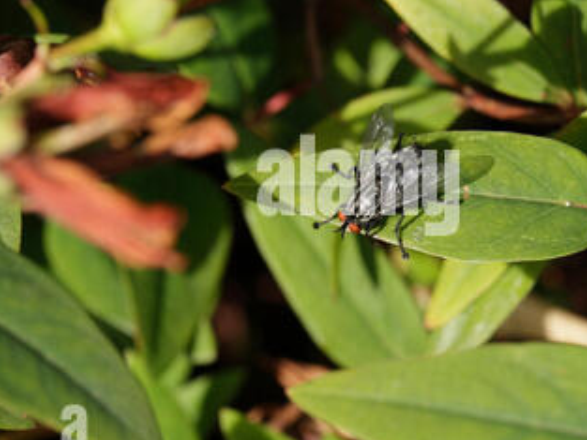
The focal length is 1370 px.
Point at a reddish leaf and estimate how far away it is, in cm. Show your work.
Pixel: (98, 210)
Edge pixels: (6, 161), (184, 259)
Span in pixels = sqrt((184 - 6)^2 + (259 - 161)^2) = 203 px
Real span: about 1.3 cm
Distance = focal length * real span / span in pixels = 1370 * 1.3 / 203 = 8.8 cm
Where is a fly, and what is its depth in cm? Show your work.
Pixel: (385, 182)
Edge pixels: (366, 234), (391, 111)
Span in pixels = sqrt((391 - 366)^2 + (234 - 111)^2) = 126 px
Real span: about 1.2 cm
Distance = focal length * real span / span in pixels = 1370 * 1.2 / 126 = 13.0 cm
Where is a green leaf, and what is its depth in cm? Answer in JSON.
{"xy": [497, 195], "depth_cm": 12.5}
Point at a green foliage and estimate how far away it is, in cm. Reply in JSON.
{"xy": [490, 407], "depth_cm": 11.4}
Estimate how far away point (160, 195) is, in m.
0.169
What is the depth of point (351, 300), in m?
0.162
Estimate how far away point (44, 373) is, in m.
0.112
